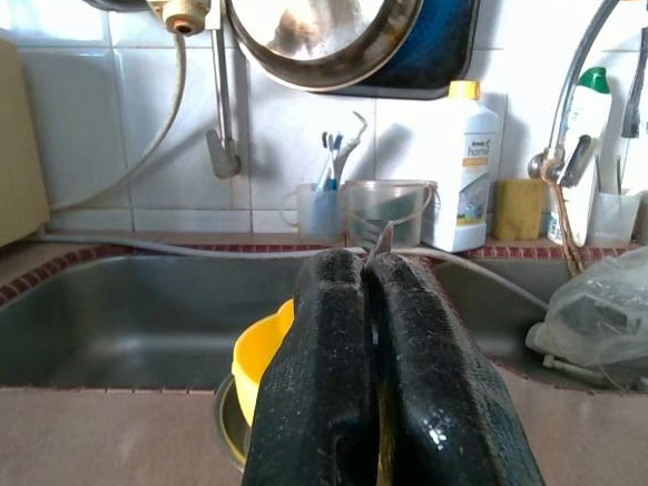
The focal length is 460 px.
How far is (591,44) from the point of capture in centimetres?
56.6

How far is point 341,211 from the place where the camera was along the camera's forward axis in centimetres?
62.9

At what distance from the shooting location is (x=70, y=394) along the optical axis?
0.319m

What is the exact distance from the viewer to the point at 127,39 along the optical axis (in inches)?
24.86

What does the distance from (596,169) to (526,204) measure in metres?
0.100

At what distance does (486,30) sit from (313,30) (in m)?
0.251

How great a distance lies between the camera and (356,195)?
1.920 ft

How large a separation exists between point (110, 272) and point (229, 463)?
0.441 metres

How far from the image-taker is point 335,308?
0.233 feet

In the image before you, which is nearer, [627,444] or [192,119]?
[627,444]

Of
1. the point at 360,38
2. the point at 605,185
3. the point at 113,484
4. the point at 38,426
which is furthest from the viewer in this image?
the point at 605,185

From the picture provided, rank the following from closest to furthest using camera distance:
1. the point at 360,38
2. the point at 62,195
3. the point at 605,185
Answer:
the point at 360,38, the point at 605,185, the point at 62,195

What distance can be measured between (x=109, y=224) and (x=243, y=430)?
552mm

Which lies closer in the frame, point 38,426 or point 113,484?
point 113,484

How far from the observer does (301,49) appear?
0.569m

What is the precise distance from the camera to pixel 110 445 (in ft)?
0.894

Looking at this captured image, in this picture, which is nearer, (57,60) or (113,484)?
(113,484)

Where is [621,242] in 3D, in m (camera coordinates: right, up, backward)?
(0.432, 0.001, -0.642)

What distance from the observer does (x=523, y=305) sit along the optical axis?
0.627m

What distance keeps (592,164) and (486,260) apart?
0.194 m

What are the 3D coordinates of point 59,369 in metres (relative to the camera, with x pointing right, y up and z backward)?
(-0.324, -0.155, -0.558)

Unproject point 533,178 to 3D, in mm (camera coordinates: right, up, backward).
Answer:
(313, 96, -664)

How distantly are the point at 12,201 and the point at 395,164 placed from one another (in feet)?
1.713
